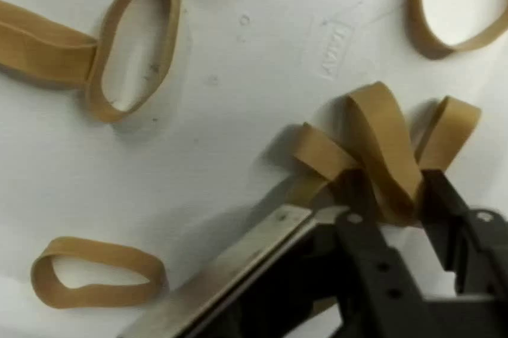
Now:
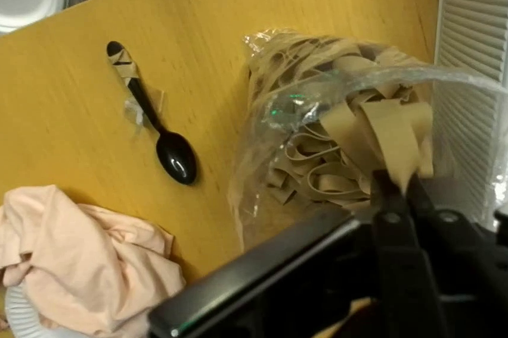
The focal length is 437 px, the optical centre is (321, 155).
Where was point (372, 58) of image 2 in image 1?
out of view
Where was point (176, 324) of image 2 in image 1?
on the gripper
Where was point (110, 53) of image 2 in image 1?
out of view
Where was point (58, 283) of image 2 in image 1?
out of view
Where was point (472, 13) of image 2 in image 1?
out of view
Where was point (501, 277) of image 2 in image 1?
on the gripper
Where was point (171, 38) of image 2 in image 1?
out of view
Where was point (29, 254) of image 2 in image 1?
out of view
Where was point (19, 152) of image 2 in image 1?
out of view
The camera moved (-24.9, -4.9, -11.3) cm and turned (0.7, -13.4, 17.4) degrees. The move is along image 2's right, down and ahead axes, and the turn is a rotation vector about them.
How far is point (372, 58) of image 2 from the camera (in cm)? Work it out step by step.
Same point in image 1: out of view, so can't triangulate
Estimated depth ≈ 27.5 cm
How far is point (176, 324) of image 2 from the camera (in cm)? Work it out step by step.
Same point in image 1: it moves with the camera, so can't triangulate
Estimated depth ≈ 8.4 cm
